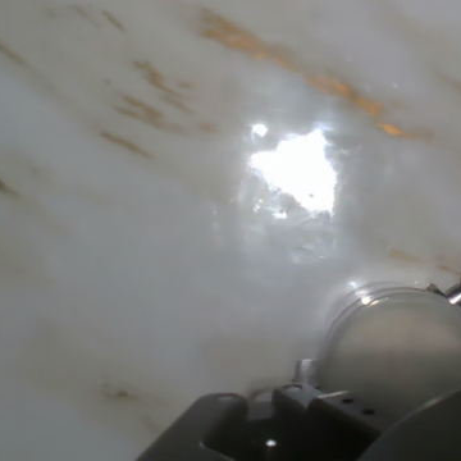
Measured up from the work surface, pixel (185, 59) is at 0.00 metres.
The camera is 0.28 metres above the work surface.
